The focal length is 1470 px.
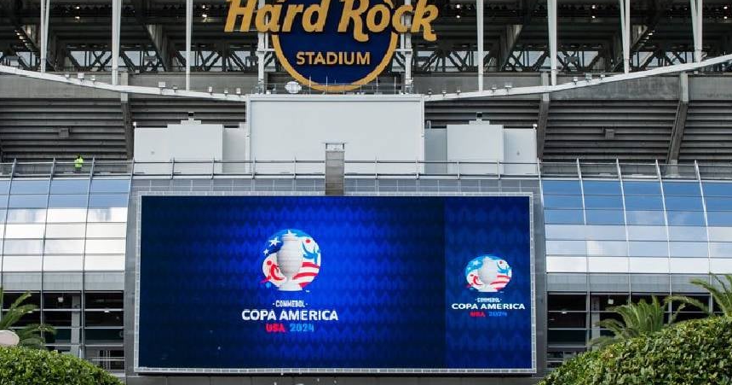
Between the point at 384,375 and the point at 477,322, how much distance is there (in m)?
5.45

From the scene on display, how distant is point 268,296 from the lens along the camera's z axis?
75.1m

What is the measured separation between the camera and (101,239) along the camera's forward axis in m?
79.1

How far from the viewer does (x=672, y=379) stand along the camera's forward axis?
2798cm

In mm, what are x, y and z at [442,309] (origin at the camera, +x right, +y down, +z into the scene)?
(3920, 5970, 75271)

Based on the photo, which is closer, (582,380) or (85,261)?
(582,380)

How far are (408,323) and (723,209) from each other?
18868mm

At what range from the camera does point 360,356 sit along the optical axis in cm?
7482

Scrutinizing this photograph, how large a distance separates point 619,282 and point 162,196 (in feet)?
80.8

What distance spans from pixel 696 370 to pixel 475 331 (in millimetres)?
47249

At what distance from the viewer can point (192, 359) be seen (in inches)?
2943

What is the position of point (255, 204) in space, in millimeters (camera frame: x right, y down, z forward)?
(-5715, 615, 75827)

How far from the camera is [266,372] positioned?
74638 mm

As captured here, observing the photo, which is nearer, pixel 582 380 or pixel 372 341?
pixel 582 380

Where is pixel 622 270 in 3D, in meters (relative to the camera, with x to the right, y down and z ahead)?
(13.65, 4.13, 78.65)

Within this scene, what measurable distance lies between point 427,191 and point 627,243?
1108 centimetres

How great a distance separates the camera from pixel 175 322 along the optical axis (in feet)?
246

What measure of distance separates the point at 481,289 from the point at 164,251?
16379mm

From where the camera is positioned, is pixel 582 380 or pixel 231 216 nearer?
pixel 582 380

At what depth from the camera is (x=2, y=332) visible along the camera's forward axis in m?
42.6

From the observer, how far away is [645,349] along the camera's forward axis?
95.7ft
